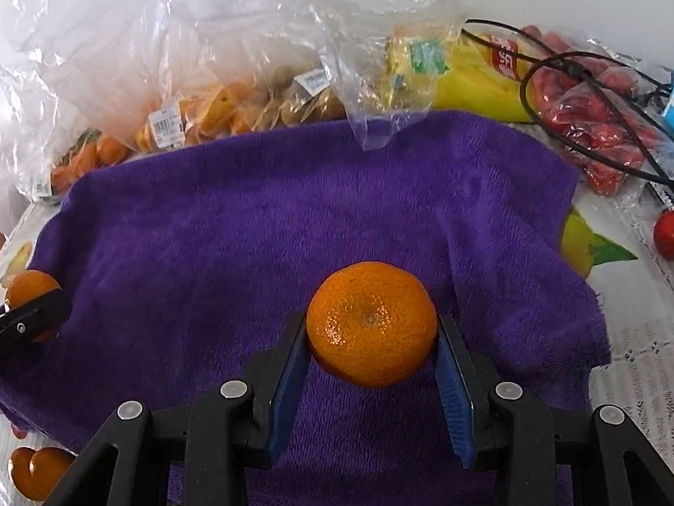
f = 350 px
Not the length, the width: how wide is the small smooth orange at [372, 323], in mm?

39 mm

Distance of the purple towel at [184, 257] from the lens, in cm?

20 cm

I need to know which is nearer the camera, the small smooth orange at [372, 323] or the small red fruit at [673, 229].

the small smooth orange

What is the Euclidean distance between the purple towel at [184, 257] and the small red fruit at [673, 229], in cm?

29 cm

